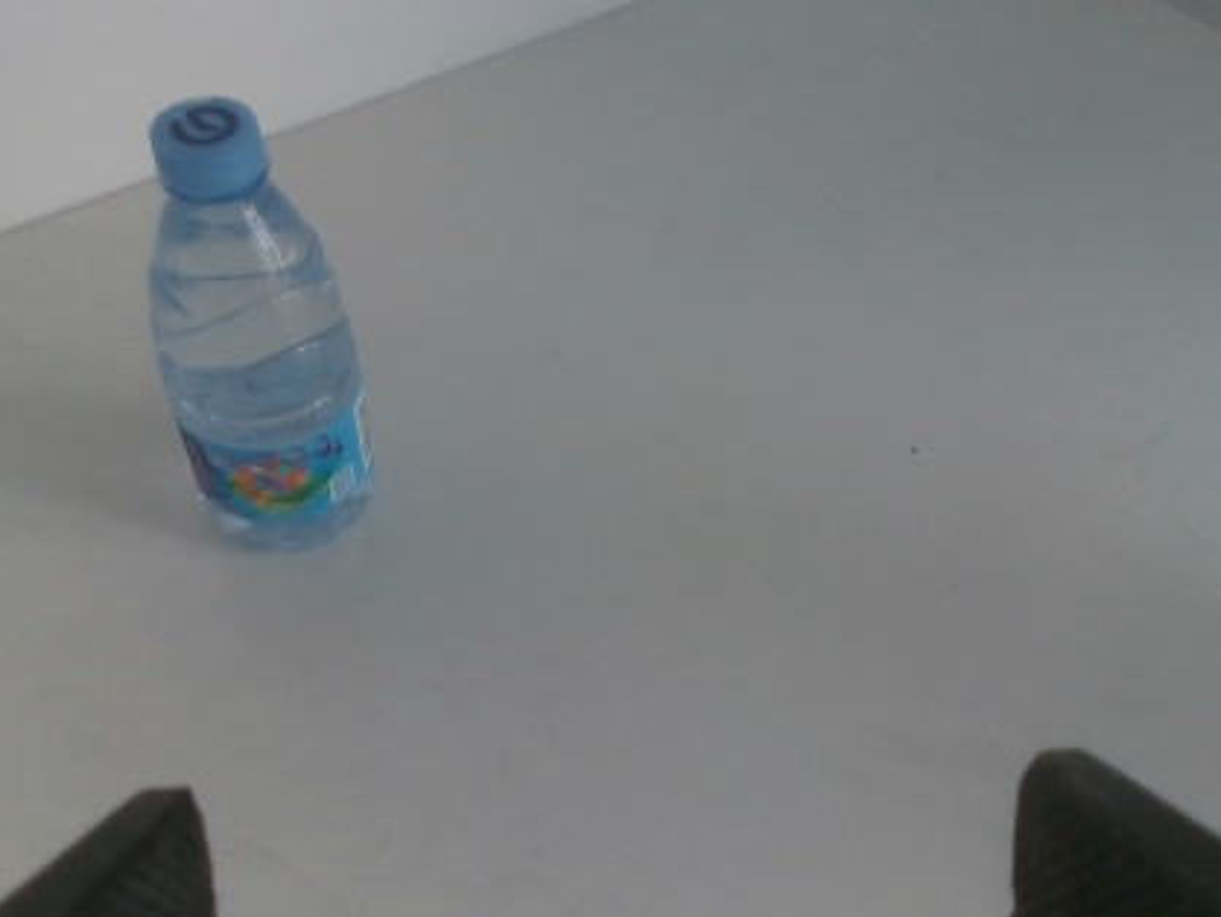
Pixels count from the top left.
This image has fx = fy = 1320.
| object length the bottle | 0.159 metres |
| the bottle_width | 0.058 metres |
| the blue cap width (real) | 0.029 metres |
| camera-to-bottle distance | 0.410 metres |
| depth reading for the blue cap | 0.382 metres |
